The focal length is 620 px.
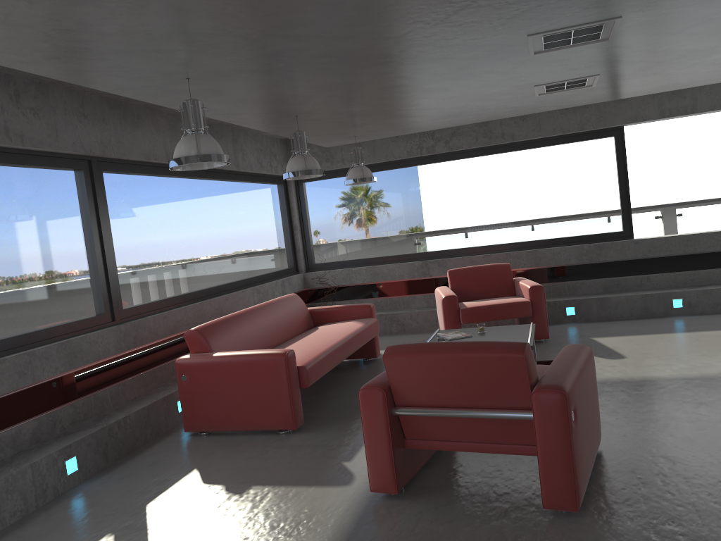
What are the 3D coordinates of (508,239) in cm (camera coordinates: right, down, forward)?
(209, -44, 881)

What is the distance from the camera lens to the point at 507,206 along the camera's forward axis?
8771mm

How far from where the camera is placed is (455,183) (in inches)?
352

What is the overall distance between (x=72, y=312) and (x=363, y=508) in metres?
3.09

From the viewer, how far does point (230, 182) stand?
795 cm

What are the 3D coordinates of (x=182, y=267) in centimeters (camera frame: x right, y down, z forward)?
(-192, -3, 675)

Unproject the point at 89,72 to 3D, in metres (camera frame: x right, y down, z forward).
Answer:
(-1.57, -1.14, 3.60)

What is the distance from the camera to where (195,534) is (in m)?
3.44

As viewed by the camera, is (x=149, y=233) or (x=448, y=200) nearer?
(x=149, y=233)

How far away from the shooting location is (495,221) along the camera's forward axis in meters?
8.84

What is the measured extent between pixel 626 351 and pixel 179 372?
4.32 m

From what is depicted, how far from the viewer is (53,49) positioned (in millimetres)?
3154

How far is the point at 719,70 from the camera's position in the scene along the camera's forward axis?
600cm

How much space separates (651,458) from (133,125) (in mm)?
5127

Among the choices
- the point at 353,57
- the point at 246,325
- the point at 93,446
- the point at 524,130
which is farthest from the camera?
the point at 524,130

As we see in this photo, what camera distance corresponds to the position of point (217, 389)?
16.7 ft

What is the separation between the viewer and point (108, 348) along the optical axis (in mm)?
5319

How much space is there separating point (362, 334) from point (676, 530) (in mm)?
3937

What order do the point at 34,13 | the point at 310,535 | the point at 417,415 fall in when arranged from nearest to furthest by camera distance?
1. the point at 34,13
2. the point at 310,535
3. the point at 417,415

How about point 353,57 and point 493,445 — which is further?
point 353,57

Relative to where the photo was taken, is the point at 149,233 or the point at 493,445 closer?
the point at 493,445

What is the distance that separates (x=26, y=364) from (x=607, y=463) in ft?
13.0

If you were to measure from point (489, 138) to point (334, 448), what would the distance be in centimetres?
545
